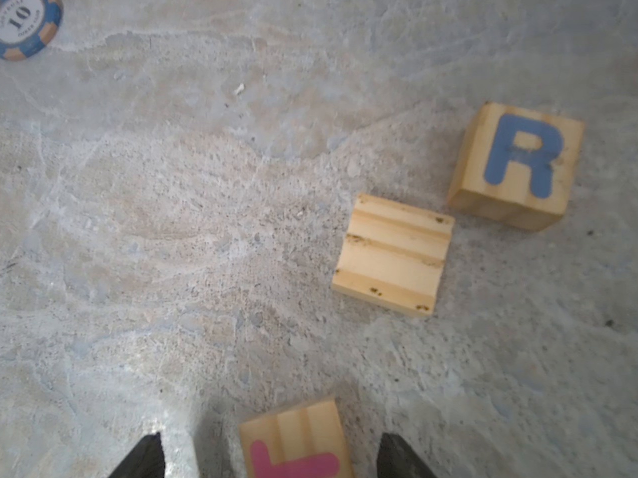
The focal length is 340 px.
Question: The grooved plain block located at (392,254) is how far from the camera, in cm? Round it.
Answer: It's roughly 11 cm from the lens.

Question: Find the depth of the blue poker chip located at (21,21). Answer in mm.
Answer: About 151 mm.

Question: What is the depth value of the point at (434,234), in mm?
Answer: Approximately 109 mm.

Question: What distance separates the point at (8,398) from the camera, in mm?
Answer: 107 mm, roughly.

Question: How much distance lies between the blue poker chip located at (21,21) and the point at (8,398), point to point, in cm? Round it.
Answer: ~16 cm

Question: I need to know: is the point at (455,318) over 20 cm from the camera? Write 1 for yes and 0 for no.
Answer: 0

